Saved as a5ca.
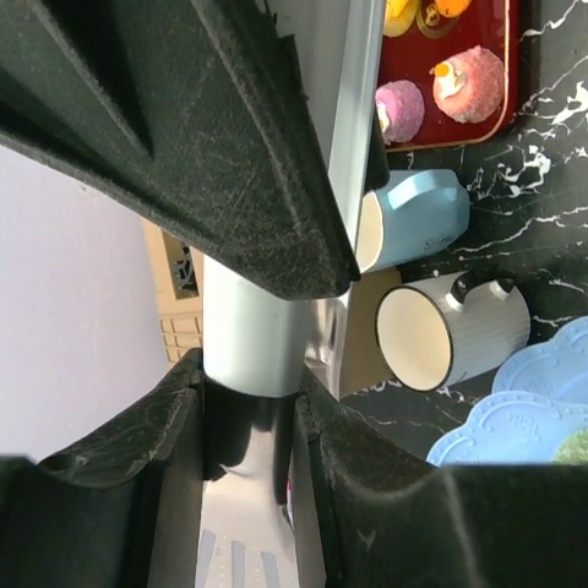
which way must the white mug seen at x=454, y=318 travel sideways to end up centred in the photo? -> Left
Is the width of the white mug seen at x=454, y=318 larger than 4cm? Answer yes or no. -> Yes
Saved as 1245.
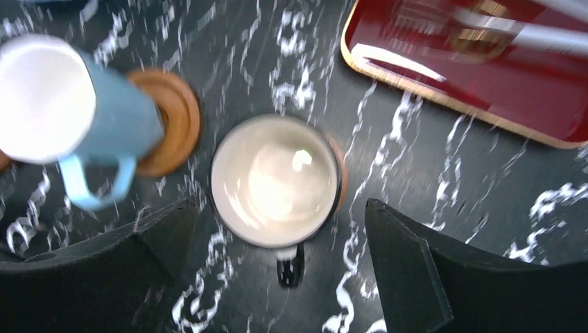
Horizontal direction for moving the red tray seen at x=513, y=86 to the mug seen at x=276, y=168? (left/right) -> Left
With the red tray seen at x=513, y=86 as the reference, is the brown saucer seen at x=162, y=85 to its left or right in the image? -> Left
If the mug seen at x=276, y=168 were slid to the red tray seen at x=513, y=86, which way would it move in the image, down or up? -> Up
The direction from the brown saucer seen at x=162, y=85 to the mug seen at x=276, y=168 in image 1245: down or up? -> Down
